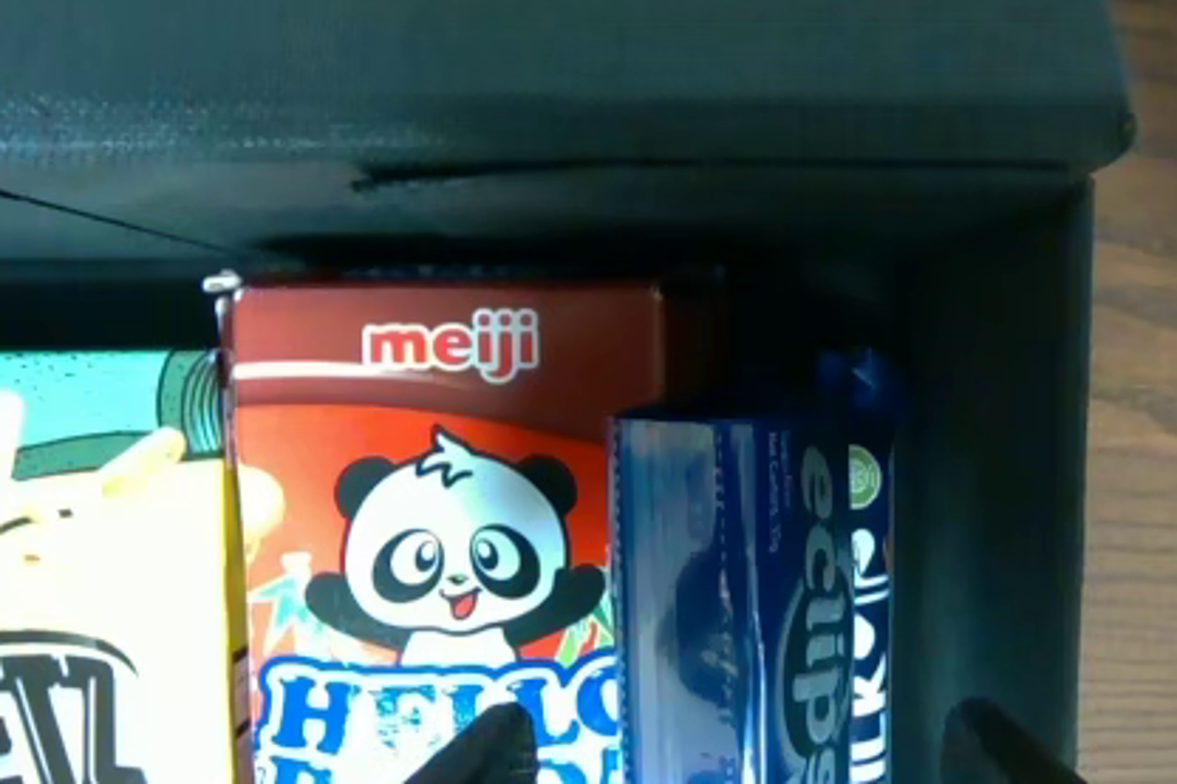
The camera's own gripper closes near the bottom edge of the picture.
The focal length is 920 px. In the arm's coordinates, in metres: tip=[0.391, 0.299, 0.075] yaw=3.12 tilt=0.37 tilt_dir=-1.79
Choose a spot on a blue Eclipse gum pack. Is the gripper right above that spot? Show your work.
Blue Eclipse gum pack: pixel (731, 570)
Going straight down, the gripper lands at: (716, 715)
Offset right in the picture ≈ 0.002 m
Offset up in the picture ≈ 0.018 m
Picture right, in the arm's axes = (cos(yaw), sin(yaw)) = (cos(3.12), sin(3.12)) = (-1.000, 0.022)
Picture up, in the arm's axes = (-sin(yaw), cos(yaw)) = (-0.022, -1.000)
Move = offset right × picture right + offset up × picture up = 0.002 × (-1.000, 0.022) + 0.018 × (-0.022, -1.000) = (-0.002, -0.018) m
Target = tip + move = (0.391, 0.299) + (-0.002, -0.018) = (0.389, 0.281) m
Length of the move = √((-0.002)² + (-0.018)²) = 0.018 m
Lined up (within 0.02 m)? 0.018 < 0.02, so yes
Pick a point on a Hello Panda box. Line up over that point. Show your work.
Hello Panda box: pixel (431, 394)
Going straight down, the gripper lands at: (716, 715)
Offset right in the picture ≈ -0.037 m
Offset up in the picture ≈ 0.038 m
Picture right, in the arm's axes = (cos(yaw), sin(yaw)) = (cos(3.12), sin(3.12)) = (-1.000, 0.022)
Picture up, in the arm's axes = (-sin(yaw), cos(yaw)) = (-0.022, -1.000)
Move = offset right × picture right + offset up × picture up = -0.037 × (-1.000, 0.022) + 0.038 × (-0.022, -1.000) = (0.036, -0.039) m
Target = tip + move = (0.391, 0.299) + (0.036, -0.039) = (0.427, 0.260) m
Length of the move = √(0.036² + (-0.039)²) = 0.053 m
Lined up before the move (within 0.02 m)? 0.053 ≥ 0.02, so no
